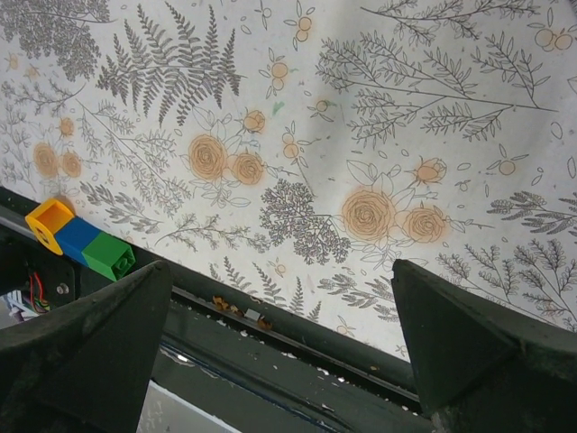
**Question:** From where this photo was taken, how far away is the spot at pixel x=412, y=320?
A. 12.7 cm B. 6.3 cm C. 9.0 cm
**Answer:** A

**Question:** Figure out whether the spot at pixel x=241, y=315 or the spot at pixel x=474, y=404 is nearer the camera.
A. the spot at pixel x=241, y=315 B. the spot at pixel x=474, y=404
**Answer:** B

**Question:** How far is the spot at pixel x=231, y=101 from me, looking through this camera?
A. 17.5 cm B. 31.9 cm
**Answer:** B

**Question:** What's the distance to the spot at pixel x=88, y=342 from the camera position?
A. 17.2 cm B. 8.7 cm
**Answer:** B

**Question:** The spot at pixel x=405, y=59 and the spot at pixel x=176, y=211: which one is nearer to the camera?
A. the spot at pixel x=176, y=211 B. the spot at pixel x=405, y=59
**Answer:** B

